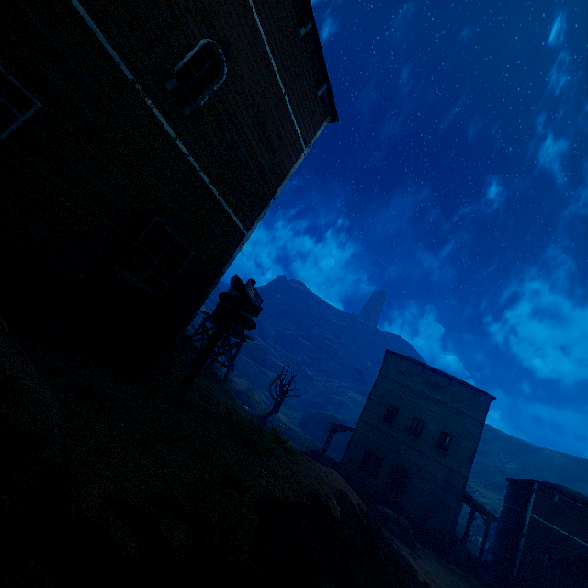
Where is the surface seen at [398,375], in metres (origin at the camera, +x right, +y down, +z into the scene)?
(8.63, 6.73, 24.34)

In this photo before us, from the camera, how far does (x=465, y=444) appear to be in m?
21.4

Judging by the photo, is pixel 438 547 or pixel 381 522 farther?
pixel 438 547

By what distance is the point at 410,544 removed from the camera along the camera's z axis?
16891 millimetres

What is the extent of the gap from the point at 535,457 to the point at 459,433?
60.2m

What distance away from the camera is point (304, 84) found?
380 inches

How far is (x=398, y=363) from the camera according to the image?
24.8m

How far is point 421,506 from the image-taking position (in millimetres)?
20328

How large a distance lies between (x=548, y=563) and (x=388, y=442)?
451 inches

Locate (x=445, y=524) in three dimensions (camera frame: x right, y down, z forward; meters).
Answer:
(10.11, 15.40, 19.67)

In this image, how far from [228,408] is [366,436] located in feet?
54.4

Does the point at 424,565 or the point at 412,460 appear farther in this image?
the point at 412,460

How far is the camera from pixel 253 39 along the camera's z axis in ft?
25.2

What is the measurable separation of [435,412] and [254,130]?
23.1 m

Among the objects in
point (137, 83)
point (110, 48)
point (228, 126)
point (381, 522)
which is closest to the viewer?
point (110, 48)

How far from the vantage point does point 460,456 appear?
69.3 ft

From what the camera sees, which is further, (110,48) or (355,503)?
(355,503)

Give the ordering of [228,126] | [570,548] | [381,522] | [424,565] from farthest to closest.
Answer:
[570,548]
[381,522]
[424,565]
[228,126]

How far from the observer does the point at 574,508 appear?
63.8 feet

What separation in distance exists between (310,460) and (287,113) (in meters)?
11.2

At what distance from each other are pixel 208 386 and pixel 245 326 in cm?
1093

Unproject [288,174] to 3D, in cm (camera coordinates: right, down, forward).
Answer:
(-21, -418, 1024)

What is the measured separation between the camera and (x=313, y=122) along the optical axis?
10.6 m
